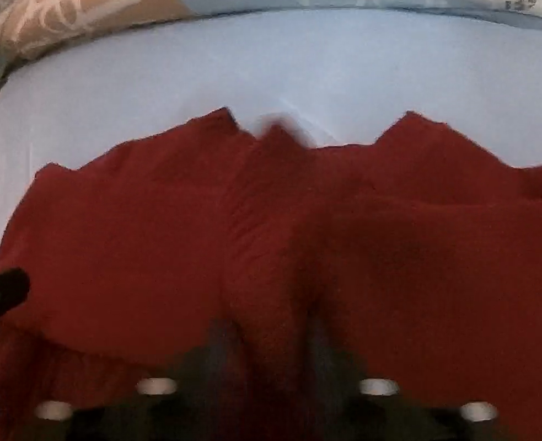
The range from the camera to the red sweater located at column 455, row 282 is 0.139 metres.
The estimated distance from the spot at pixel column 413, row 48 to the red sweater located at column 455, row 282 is 0.287 metres.
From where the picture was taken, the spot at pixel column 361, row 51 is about 0.321 metres away.
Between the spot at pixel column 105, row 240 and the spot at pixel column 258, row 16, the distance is 0.410 metres.
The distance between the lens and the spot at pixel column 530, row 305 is 0.122 metres.
